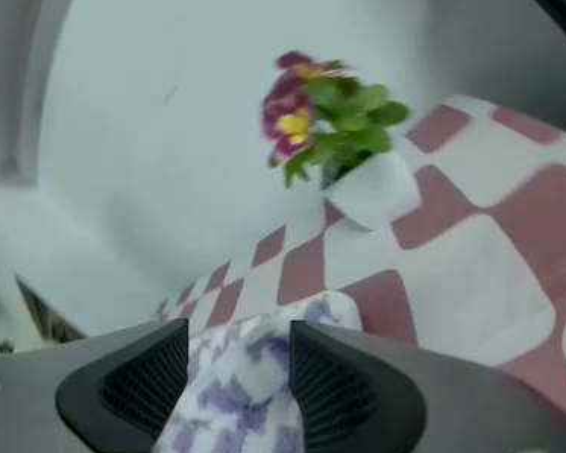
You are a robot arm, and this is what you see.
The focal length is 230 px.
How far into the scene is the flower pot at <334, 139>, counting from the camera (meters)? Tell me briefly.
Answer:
About 0.146m.
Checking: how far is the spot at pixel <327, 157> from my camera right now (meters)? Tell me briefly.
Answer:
About 0.150m.
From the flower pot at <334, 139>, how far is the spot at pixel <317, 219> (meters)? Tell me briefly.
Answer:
approx 0.167m
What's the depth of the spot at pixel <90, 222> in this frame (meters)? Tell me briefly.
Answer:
0.528m, roughly.
